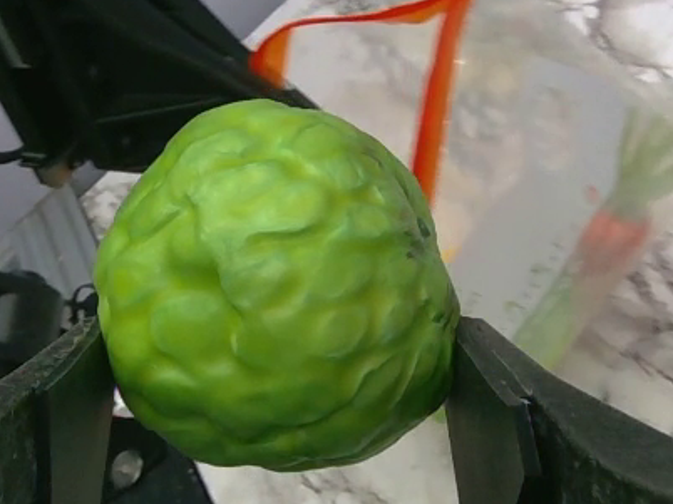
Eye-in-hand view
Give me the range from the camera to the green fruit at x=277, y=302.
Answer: 11.2 cm
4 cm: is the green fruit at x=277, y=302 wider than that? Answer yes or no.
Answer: yes
